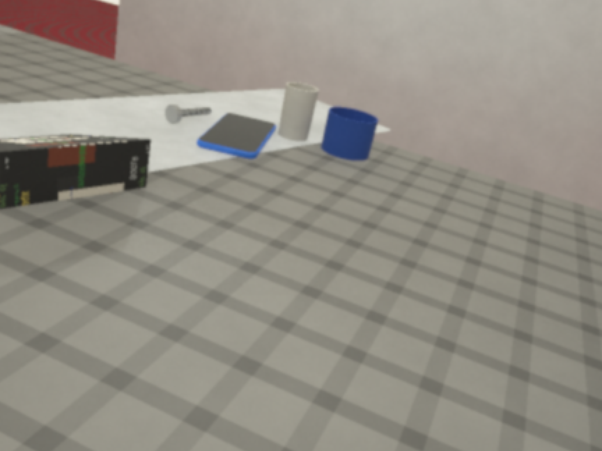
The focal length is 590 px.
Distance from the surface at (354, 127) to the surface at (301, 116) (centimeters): 8
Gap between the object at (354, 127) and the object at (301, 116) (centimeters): 2
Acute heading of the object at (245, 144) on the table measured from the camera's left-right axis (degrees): 82
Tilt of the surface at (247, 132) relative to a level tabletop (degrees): 0
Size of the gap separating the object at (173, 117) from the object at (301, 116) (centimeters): 9
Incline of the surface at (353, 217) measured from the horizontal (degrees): 0
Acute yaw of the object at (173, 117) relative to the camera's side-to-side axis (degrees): 51
